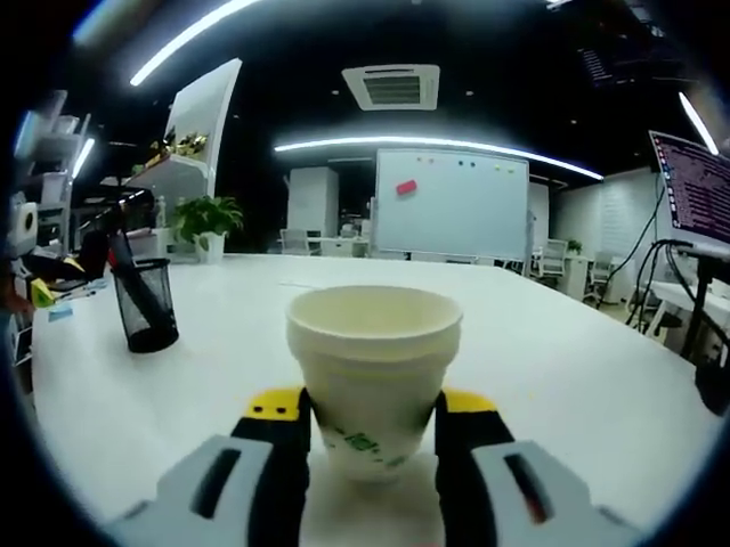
i need the depth for the white paper cup at x=372, y=377
7 centimetres
From where the camera is, is pixel x=376, y=381 the more distant one compared to pixel x=235, y=192?
no
Depth to pixel x=420, y=178, please.
124 centimetres
What depth does the camera see pixel x=331, y=400 at?
7 centimetres
Give the depth of pixel x=527, y=163 relative to the camera.
108 centimetres
From the white paper cup at x=372, y=377, how far is pixel x=331, y=400?
2 centimetres
How far apart, point to point, are pixel x=444, y=217 and pixel x=235, y=192?
440 centimetres
